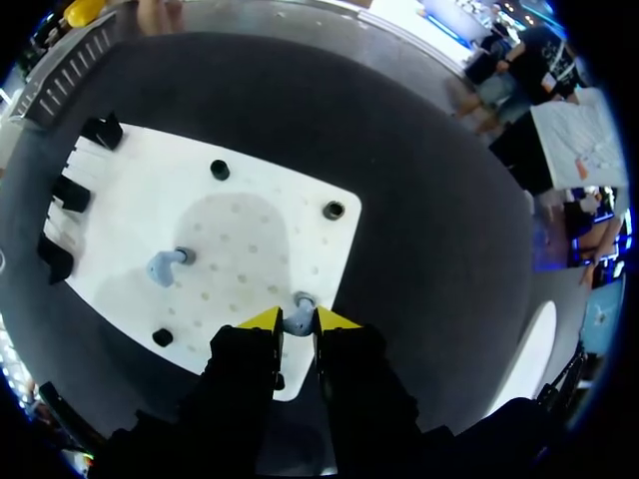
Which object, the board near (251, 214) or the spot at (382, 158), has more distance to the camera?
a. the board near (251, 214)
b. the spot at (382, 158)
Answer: b
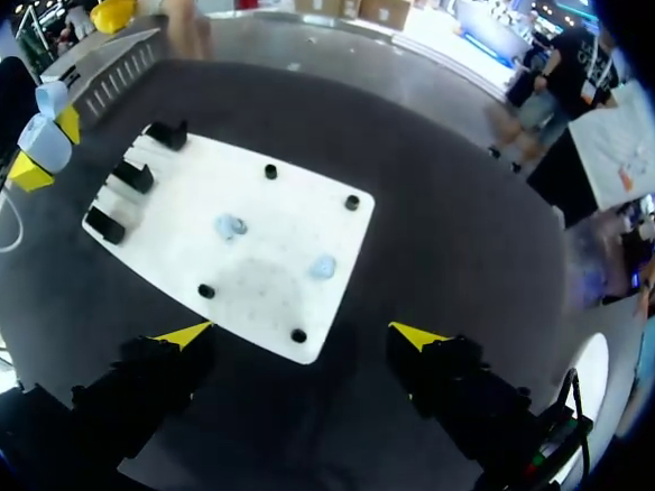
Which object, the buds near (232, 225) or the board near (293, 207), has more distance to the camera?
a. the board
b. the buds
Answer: a
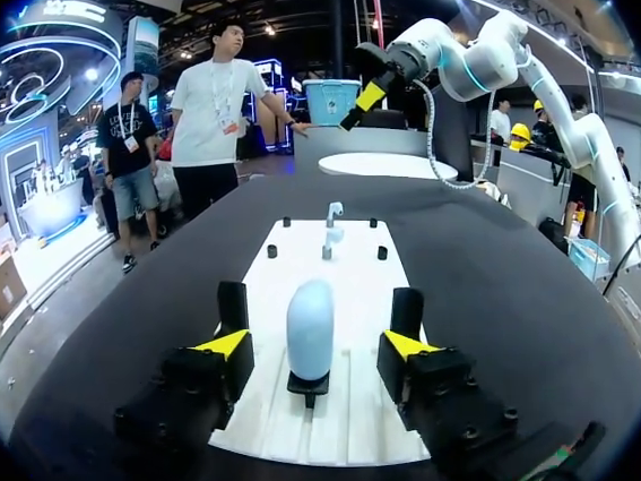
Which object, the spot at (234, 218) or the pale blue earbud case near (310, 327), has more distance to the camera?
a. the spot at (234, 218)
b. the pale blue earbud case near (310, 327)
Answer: a
